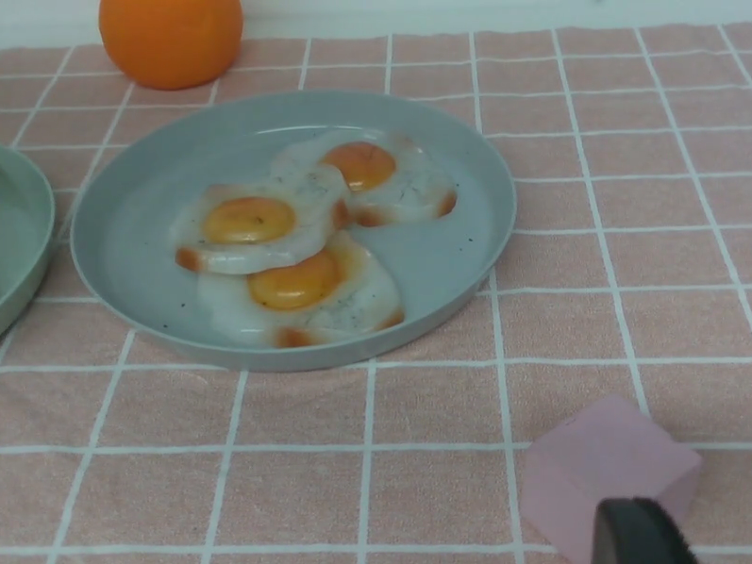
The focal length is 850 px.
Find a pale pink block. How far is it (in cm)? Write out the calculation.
Pixel: (603, 472)
Opposite edges: (534, 527), (672, 438)
Size in pixels = √((672 - 534)² + (527 - 438)²) = 164 px
Actual size ≈ 4.8 cm
Depth = focal length × actual size / size in pixels = 850 × 4.8 / 164 = 24.9 cm
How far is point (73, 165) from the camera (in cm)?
42.7
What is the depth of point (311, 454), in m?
0.289
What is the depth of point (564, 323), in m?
0.328
